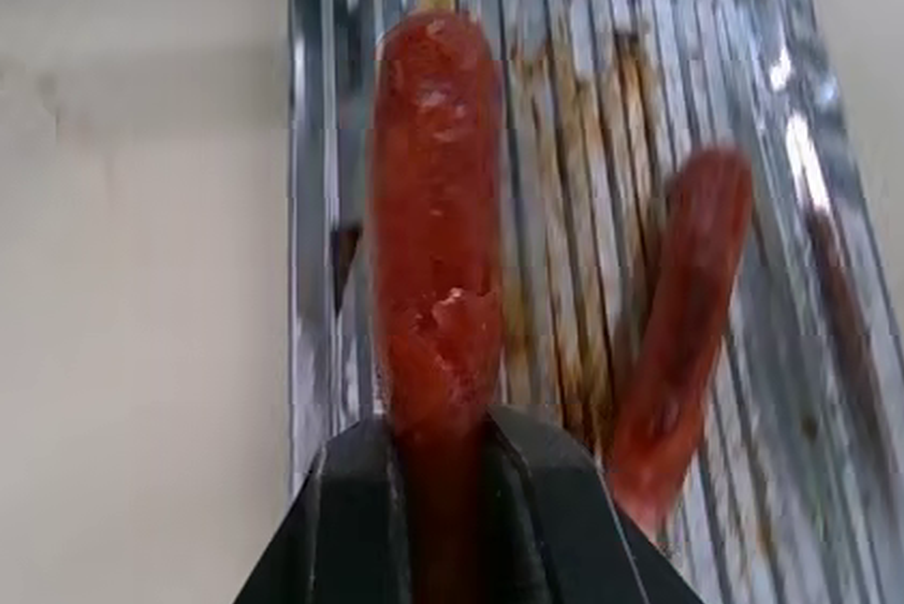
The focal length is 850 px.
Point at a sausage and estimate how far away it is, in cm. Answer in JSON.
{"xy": [658, 424], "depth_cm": 18.1}
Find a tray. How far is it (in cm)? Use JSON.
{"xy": [653, 35], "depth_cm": 22.4}
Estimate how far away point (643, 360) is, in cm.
18.9
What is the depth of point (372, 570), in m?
0.066
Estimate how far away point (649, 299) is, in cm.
20.1
